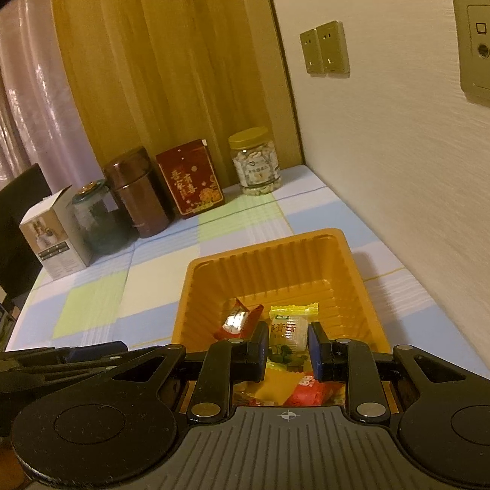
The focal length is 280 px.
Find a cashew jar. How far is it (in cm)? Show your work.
Pixel: (256, 162)
Endpoints: (234, 166), (276, 156)
Apparent span = sqrt((276 - 234)^2 + (166 - 156)^2) = 43 px
Real span ≈ 9.5 cm
Distance = focal length * real span / apparent span = 280 * 9.5 / 43 = 61.9 cm
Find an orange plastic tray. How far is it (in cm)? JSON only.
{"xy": [266, 249], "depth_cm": 36.6}
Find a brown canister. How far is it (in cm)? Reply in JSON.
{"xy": [138, 192], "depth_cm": 53.8}
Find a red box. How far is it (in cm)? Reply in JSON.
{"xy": [191, 183], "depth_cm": 56.8}
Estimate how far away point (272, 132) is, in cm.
63.8
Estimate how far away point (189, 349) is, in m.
0.284
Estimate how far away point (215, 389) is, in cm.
6.6
